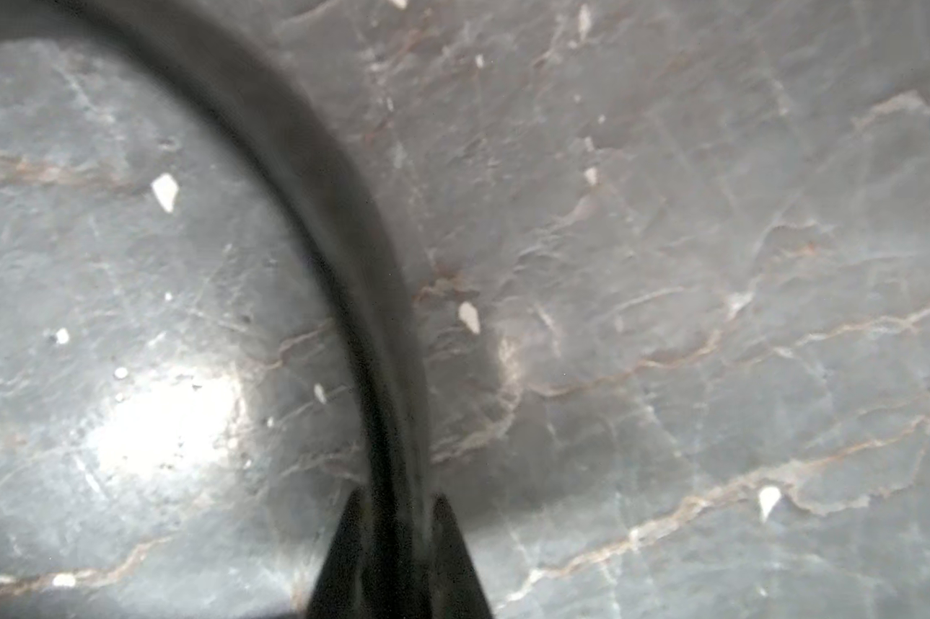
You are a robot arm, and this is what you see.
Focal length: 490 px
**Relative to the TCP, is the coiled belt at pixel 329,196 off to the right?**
no

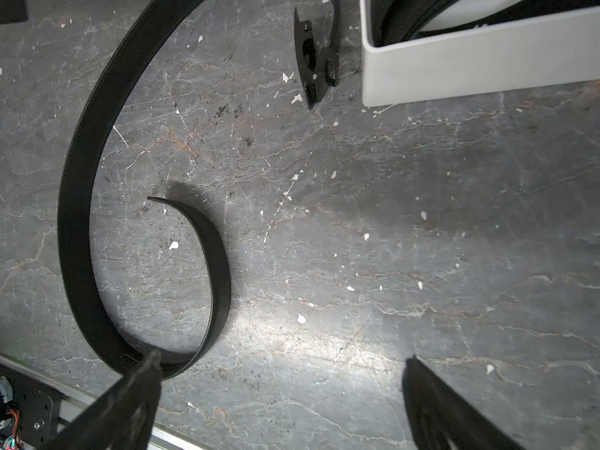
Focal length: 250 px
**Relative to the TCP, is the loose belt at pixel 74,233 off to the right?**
no

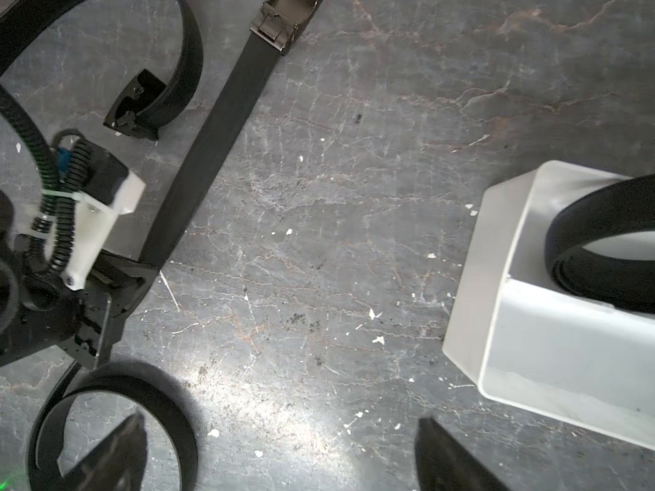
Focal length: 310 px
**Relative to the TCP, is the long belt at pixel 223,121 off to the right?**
no

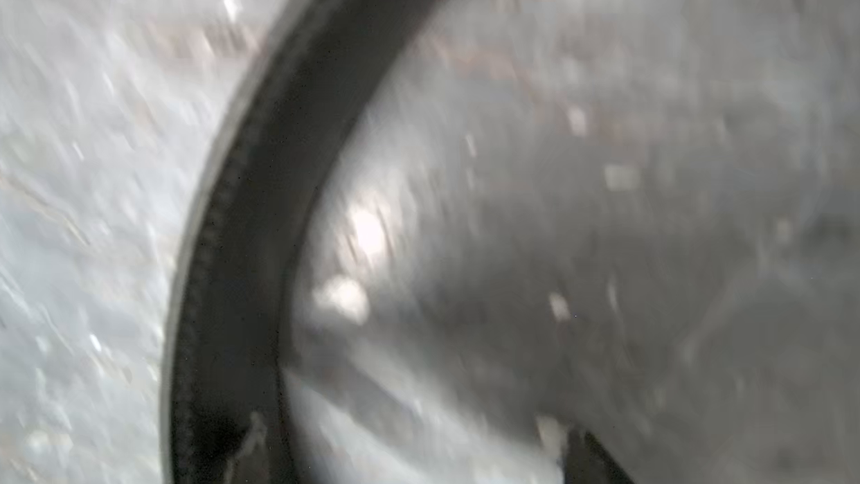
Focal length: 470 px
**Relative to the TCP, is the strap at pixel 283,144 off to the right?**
no

